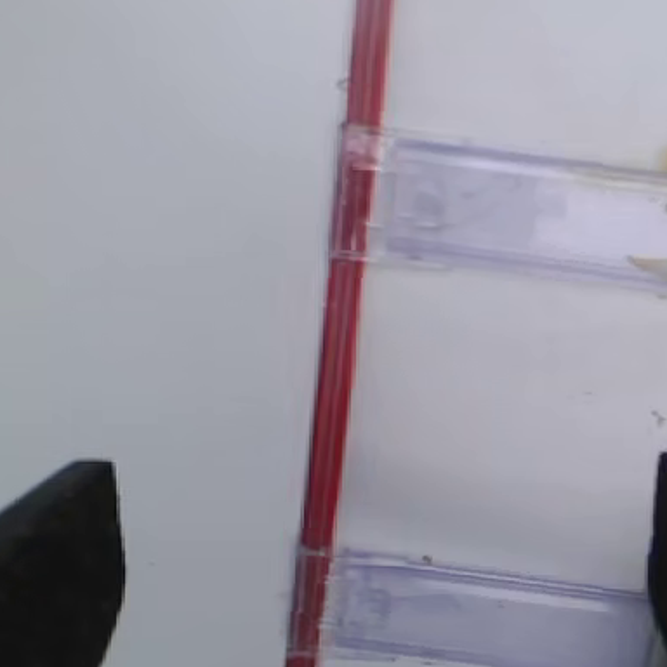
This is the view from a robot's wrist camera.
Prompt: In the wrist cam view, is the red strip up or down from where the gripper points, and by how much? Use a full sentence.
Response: In the tool frame, the up-or-down offset from the tool line to the red strip is 6.0 centimetres up.

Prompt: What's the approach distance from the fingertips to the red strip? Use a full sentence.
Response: The along-axis distance from the fingertips to the red strip works out to 14.7 centimetres.

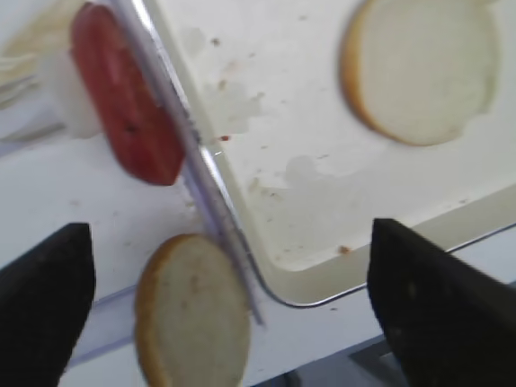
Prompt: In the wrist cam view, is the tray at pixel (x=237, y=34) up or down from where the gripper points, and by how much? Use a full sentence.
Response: In the tool frame, the up-or-down offset from the tool line to the tray at pixel (x=237, y=34) is 4.2 centimetres up.

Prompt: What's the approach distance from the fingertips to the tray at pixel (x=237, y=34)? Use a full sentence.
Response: The along-axis distance from the fingertips to the tray at pixel (x=237, y=34) works out to 14.4 centimetres.

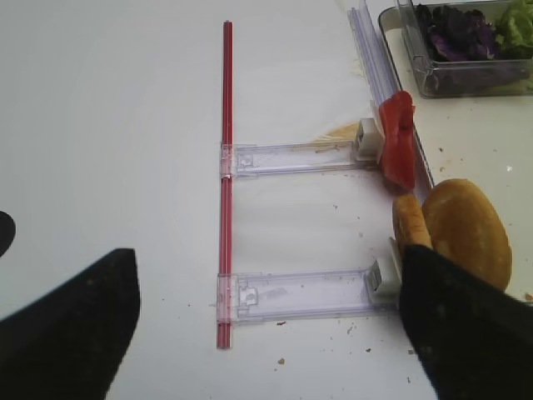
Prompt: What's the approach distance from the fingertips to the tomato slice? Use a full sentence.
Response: The along-axis distance from the fingertips to the tomato slice works out to 24.7 centimetres.

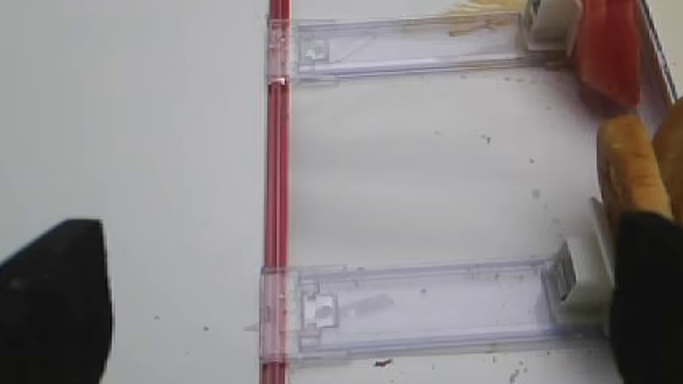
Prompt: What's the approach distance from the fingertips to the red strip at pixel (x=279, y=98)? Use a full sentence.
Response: The along-axis distance from the fingertips to the red strip at pixel (x=279, y=98) works out to 26.2 centimetres.

